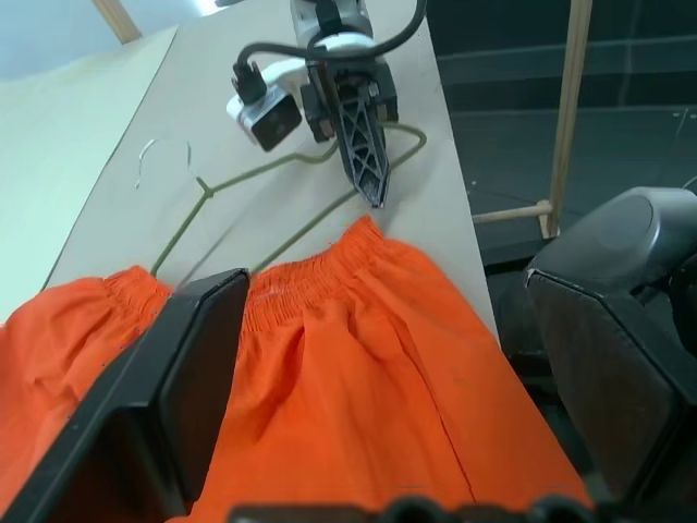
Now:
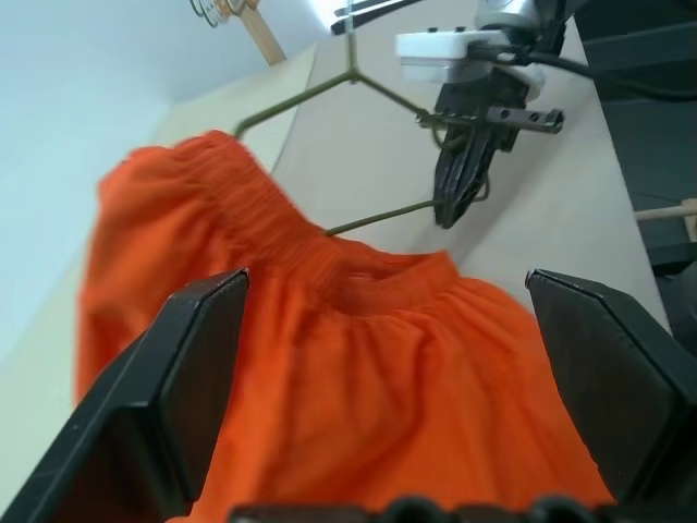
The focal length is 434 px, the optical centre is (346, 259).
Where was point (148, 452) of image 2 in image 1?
on the gripper
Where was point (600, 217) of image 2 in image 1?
[447, 200]
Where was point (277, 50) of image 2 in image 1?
[133, 28]
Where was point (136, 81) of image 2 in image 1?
out of view
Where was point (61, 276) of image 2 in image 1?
out of view
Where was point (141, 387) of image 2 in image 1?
on the gripper
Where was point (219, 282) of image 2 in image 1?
on the gripper
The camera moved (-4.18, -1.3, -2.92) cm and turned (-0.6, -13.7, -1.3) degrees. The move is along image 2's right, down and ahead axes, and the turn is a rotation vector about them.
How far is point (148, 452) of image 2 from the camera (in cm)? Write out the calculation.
Match in image 1: it moves with the camera, so can't triangulate
Depth: about 6.2 cm
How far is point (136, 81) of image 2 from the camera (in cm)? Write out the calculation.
Match in image 1: out of view, so can't triangulate
Depth: about 87.4 cm
